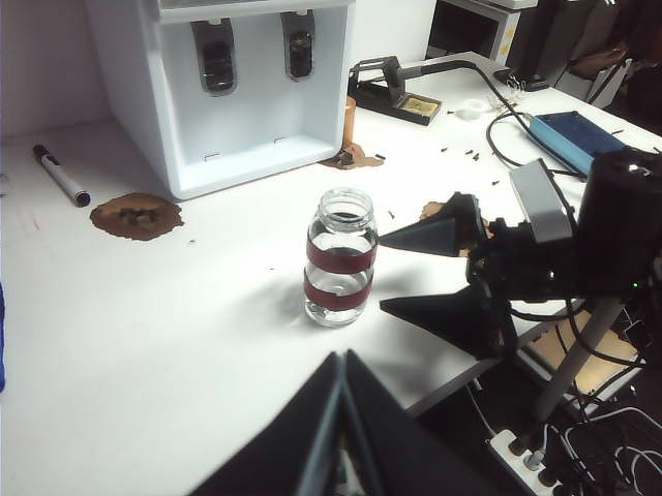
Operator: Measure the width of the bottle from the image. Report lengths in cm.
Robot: 6.0cm
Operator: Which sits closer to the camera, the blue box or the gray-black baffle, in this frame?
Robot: The gray-black baffle
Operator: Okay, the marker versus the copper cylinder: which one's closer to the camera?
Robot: The marker
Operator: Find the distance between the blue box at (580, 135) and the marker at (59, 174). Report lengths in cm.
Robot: 74.8cm
